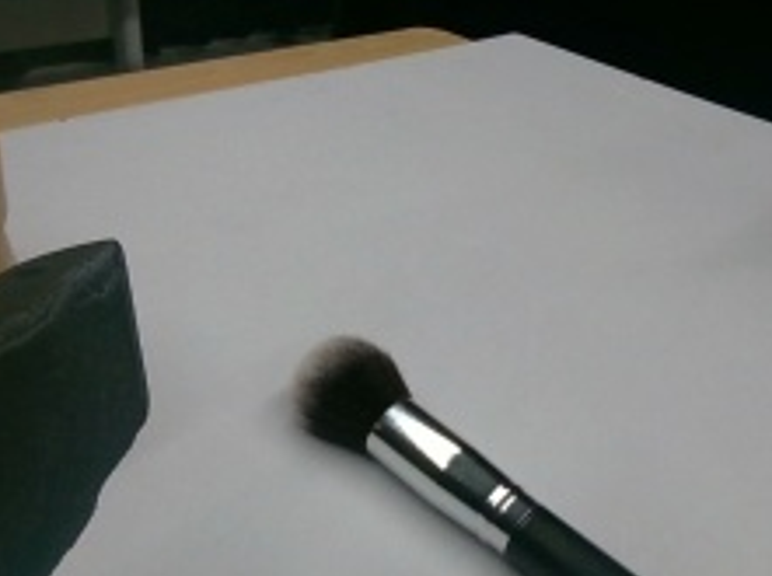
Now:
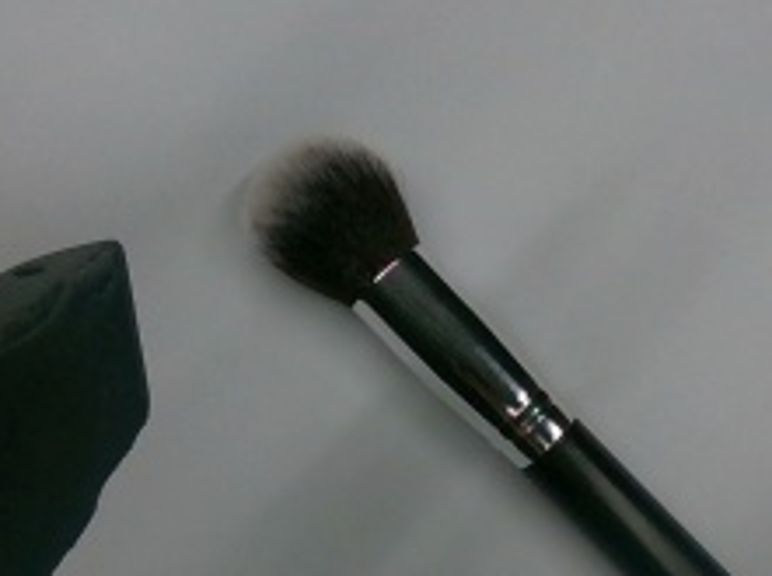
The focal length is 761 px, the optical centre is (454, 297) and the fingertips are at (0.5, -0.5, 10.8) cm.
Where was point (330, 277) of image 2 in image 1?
[347, 426]
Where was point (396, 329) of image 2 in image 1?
[395, 447]
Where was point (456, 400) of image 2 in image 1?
[443, 497]
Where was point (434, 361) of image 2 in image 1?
[425, 467]
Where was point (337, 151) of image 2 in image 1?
[348, 340]
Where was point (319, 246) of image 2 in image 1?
[337, 404]
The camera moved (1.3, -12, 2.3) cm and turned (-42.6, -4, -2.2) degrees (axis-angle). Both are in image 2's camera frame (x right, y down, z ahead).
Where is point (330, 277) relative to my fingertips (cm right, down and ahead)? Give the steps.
In image 1: (347, 426)
Lens distortion: small
Without the rotation = (347, 426) rotated by (42.6, 4, 2.2) degrees = (396, -200)
Shift in y = -200 - 277 = -477 px
Pixels from centre = -200 - 297 = -497 px
Depth = (focal length · move down - pixels from centre · move ahead) / shift = (761 · (-12) - (-497) · 2.3) / (-477) = (-9132 - (-1143.1)) / (-477) = -7988.9 / (-477) = 16.7 cm
Right of the camera = (x - centre x) · depth / focal length = (330 - 454) · 16.7 / 761 = -2.7 cm
Down from the camera = (y - centre y) · depth / focal length = (277 - 297) · 16.7 / 761 = -0.4 cm
From the fingertips = (right, down, depth) - fingertips = (-2.7, -0.4, 16.7) - (0.5, -0.5, 10.8) = (-3.2, 0.1, 5.9) cm
Between the fingers? no
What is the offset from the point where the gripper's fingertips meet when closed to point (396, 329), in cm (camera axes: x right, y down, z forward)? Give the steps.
In image 1: (395, 447)
Lens distortion: small
Without the rotation = (395, 447) rotated by (42.6, 4, 2.2) degrees = (452, -170)
Shift in y = -170 - 329 = -499 px
Pixels from centre = -170 - 297 = -467 px
Depth = (focal length · move down - pixels from centre · move ahead) / shift = (761 · (-12) - (-467) · 2.3) / (-499) = (-9132 - (-1074.1)) / (-499) = -8057.9 / (-499) = 16.1 cm
Right of the camera = (x - centre x) · depth / focal length = (396 - 454) · 16.1 / 761 = -1.2 cm
Down from the camera = (y - centre y) · depth / focal length = (329 - 297) · 16.1 / 761 = 0.7 cm
From the fingertips = (right, down, depth) - fingertips = (-1.2, 0.7, 16.1) - (0.5, -0.5, 10.8) = (-1.7, 1.2, 5.3) cm
Between the fingers? no
